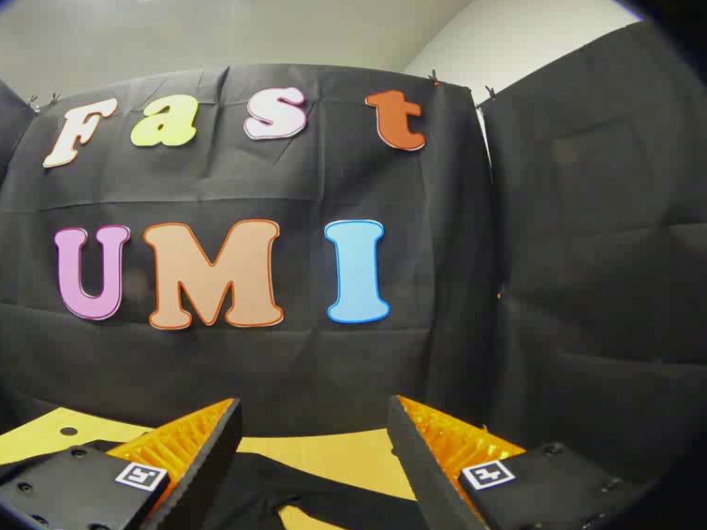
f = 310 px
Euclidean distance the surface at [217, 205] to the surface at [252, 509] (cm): 80.6
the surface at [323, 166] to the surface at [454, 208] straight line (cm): 41.2
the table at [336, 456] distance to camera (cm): 57.8
